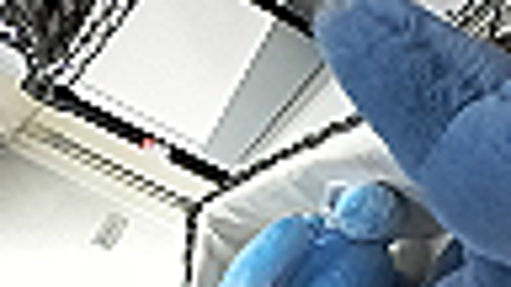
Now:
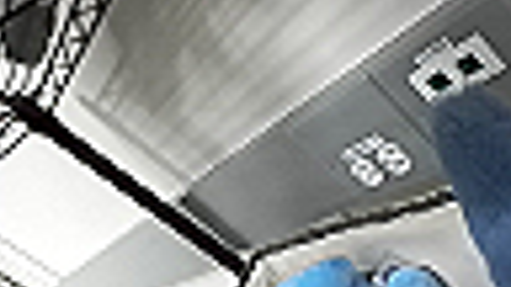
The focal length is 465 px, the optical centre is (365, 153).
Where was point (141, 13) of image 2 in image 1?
out of view
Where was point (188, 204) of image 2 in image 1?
[295, 0]
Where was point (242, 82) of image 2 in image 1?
out of view
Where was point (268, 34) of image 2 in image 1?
out of view
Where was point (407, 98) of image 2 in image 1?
out of view
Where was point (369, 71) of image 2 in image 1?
out of view
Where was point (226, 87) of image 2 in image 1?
out of view
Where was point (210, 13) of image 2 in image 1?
out of view
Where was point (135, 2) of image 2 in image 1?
out of view
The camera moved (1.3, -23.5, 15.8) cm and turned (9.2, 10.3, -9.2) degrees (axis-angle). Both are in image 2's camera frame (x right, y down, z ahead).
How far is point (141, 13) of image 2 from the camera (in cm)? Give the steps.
Same point in image 1: out of view, so can't triangulate
Depth ≈ 48.4 cm
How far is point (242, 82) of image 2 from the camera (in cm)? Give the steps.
Same point in image 1: out of view, so can't triangulate
Depth ≈ 50.0 cm
